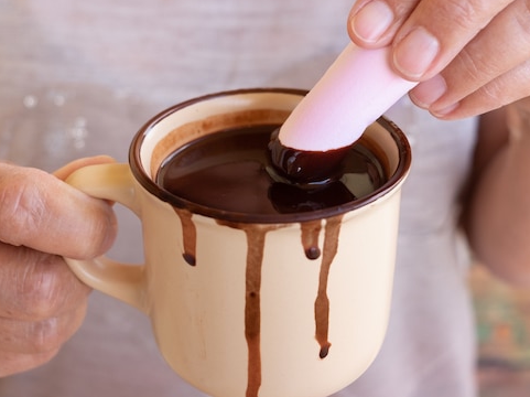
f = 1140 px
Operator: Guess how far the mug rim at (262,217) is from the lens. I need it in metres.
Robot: 0.303 metres
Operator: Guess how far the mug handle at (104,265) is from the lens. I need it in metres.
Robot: 0.364 metres
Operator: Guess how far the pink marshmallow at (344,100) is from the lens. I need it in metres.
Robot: 0.326 metres
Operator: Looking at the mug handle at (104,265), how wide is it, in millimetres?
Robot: 27 millimetres
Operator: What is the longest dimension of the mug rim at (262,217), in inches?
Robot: 3.0 inches
